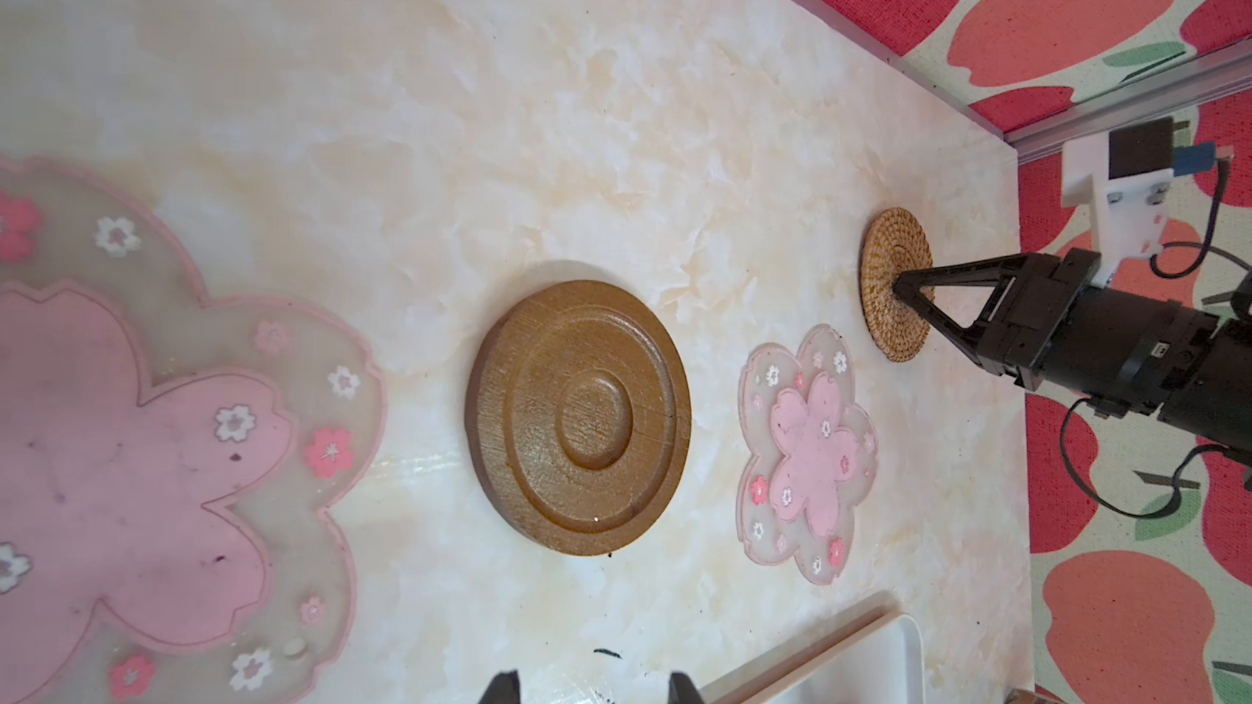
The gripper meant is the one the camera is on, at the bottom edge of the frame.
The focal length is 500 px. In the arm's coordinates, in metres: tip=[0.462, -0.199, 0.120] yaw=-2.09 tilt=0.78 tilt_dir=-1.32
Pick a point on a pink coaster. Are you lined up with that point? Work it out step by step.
Pink coaster: at (811, 442)
Spot straight below the gripper: (429, 574)
Gap right in the image ≈ 0.240 m
Gap up in the image ≈ 0.042 m
Image right, in the arm's axes = (cos(yaw), sin(yaw)) = (cos(-2.09), sin(-2.09)) = (-0.496, -0.868)
Image up, in the arm's axes = (-sin(yaw), cos(yaw)) = (0.868, -0.496)
Move = gap right × image right + gap up × image up = 0.240 × (-0.496, -0.868) + 0.042 × (0.868, -0.496) = (-0.083, -0.229) m
Goal = tip + move = (0.462, -0.199) + (-0.083, -0.229) = (0.379, -0.428) m
Distance to move = √((-0.083)² + (-0.229)²) = 0.244 m
Lined up (within 0.02 m)? 0.244 ≥ 0.02, so no
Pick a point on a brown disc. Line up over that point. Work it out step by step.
Brown disc: at (575, 398)
Spot straight below the gripper: (429, 574)
Gap right in the image ≈ 0.058 m
Gap up in the image ≈ 0.061 m
Image right, in the arm's axes = (cos(yaw), sin(yaw)) = (cos(-2.09), sin(-2.09)) = (-0.496, -0.868)
Image up, in the arm's axes = (-sin(yaw), cos(yaw)) = (0.868, -0.496)
Move = gap right × image right + gap up × image up = 0.058 × (-0.496, -0.868) + 0.061 × (0.868, -0.496) = (0.024, -0.081) m
Goal = tip + move = (0.462, -0.199) + (0.024, -0.081) = (0.486, -0.280) m
Distance to move = √(0.024² + (-0.081)²) = 0.084 m
Lined up to begin with (within 0.02 m)? 0.084 ≥ 0.02, so no
